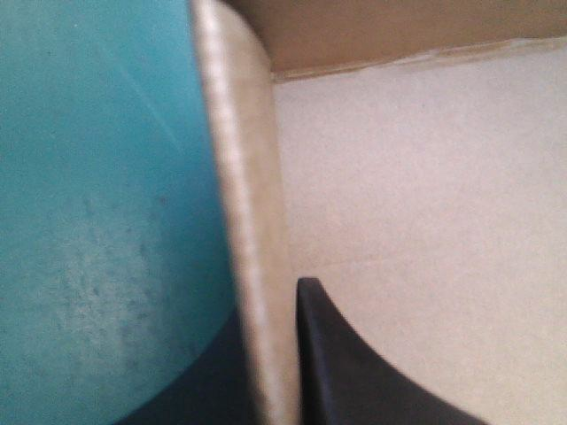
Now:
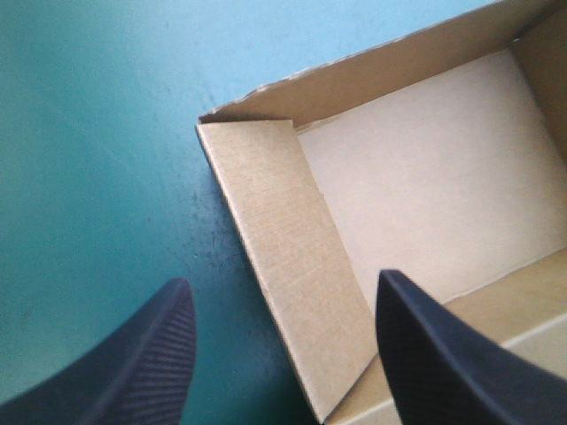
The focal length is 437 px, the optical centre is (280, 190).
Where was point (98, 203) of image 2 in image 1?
[41, 137]
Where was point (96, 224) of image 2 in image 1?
[34, 181]
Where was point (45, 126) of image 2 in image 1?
out of view
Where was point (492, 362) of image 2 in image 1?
on the gripper
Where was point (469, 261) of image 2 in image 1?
out of view
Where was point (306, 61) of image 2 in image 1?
out of view
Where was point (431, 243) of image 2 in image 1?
out of view
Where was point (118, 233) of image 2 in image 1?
[77, 206]
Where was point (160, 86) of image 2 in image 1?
out of view
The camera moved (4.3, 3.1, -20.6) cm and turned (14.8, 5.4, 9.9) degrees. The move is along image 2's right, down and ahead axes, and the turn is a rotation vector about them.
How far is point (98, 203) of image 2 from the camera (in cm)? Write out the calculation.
Match in image 1: (41, 137)
Lens distortion: small
Without the rotation = (41, 137) rotated by (-14.8, -5.4, -9.9) degrees = (-16, 299)
Disparity in x = -16 - 98 = -114 px
Pixels from centre = -16 - 280 = -296 px
Depth = (focal length * move right - pixels from centre * move ahead) / disparity = (437 * 4.3 - (-296) * (-20.6)) / (-114) = (1879.1 - 6097.6) / (-114) = -4218.5 / (-114) = 37.0 cm
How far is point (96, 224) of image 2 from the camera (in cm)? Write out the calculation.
Match in image 1: (34, 181)
Lens distortion: small
Without the rotation = (34, 181) rotated by (-14.8, -5.4, -9.9) degrees = (-23, 350)
Disparity in y = 350 - 224 = 126 px
Pixels from centre = 350 - 190 = 160 px
Depth = (focal length * move down - pixels from centre * move ahead) / disparity = (437 * 3.1 - 160 * (-20.6)) / 126 = (1354.7 - (-3296)) / 126 = 4650.7 / 126 = 36.9 cm
